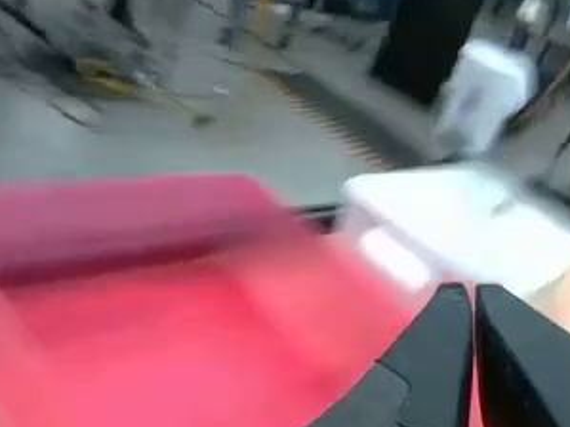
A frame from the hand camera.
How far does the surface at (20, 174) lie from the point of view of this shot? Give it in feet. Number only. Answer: 7.4
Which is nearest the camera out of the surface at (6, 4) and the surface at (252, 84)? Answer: surface at (6, 4)
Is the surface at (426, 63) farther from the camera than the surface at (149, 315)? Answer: Yes.
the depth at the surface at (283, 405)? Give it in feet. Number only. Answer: 1.2
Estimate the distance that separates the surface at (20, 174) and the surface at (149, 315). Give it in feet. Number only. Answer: 6.6
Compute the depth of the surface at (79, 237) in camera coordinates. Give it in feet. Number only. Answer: 1.3
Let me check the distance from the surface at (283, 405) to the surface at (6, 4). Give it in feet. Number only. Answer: 11.3
